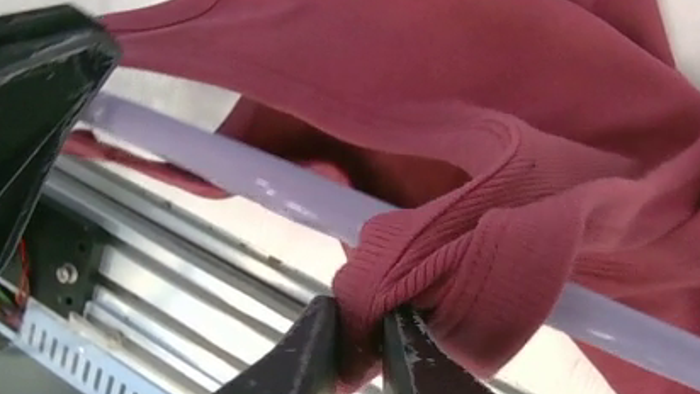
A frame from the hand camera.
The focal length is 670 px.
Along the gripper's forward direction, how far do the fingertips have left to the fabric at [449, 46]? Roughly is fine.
16 centimetres.
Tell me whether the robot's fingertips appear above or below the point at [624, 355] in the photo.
Above.
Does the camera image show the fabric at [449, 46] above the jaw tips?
Yes.
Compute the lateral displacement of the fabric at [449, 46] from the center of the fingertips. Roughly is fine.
4 centimetres to the right.
